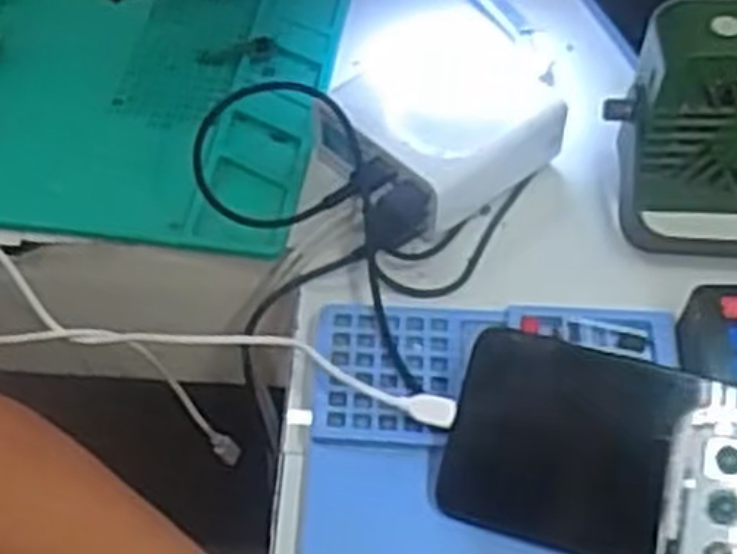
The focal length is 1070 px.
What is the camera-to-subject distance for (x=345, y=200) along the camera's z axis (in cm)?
49.5

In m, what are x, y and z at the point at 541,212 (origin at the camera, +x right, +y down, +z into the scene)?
(0.083, -0.031, 0.539)

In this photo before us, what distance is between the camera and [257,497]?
23.39 inches

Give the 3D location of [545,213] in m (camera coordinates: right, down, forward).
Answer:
(0.085, -0.030, 0.540)

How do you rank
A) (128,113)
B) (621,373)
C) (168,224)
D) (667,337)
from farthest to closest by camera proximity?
(128,113)
(168,224)
(667,337)
(621,373)

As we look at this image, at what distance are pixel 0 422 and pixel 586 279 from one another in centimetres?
27.0

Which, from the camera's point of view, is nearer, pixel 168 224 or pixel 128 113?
pixel 168 224

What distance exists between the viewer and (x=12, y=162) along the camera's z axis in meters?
0.547

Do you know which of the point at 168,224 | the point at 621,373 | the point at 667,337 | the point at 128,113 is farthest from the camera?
the point at 128,113

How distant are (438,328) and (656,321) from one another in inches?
3.57

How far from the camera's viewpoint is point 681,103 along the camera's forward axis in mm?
487

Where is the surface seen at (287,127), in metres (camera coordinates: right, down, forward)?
(-0.042, -0.077, 0.557)

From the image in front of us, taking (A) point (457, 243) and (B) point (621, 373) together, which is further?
(A) point (457, 243)

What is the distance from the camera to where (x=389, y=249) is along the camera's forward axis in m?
0.507

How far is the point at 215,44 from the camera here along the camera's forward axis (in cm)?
60.2

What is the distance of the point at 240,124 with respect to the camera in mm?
566

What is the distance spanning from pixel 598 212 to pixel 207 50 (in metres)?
0.230

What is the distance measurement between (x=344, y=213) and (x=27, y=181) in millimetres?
167

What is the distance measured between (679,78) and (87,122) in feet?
0.965

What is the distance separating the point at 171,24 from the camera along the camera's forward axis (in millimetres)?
619

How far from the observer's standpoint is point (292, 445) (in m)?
0.438

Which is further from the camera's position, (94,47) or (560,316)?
(94,47)

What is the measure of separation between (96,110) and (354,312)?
0.203 m
